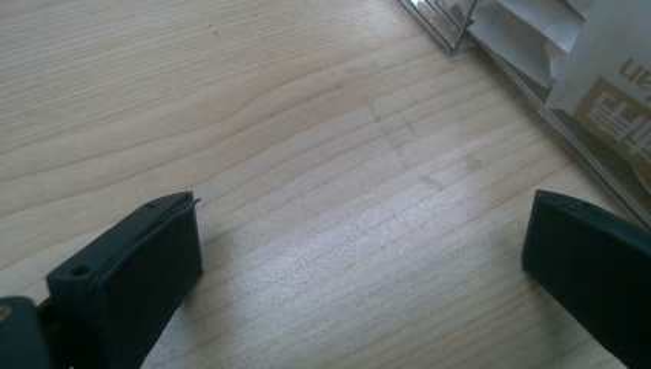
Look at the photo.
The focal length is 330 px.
**Question:** Need depth of the surface at x=513, y=323 from the camera. Tell me briefly.
**Answer:** Looks like 3.7 in.

**Question:** Of the two, the surface at x=490, y=29 and the surface at x=610, y=34, which is closest to the camera? Answer in a sentence.
**Answer:** The surface at x=610, y=34 is in front.

**Question:** Along the viewing direction, how far away is the surface at x=389, y=302? Tell me briefly.
**Answer:** Roughly 3.8 in.

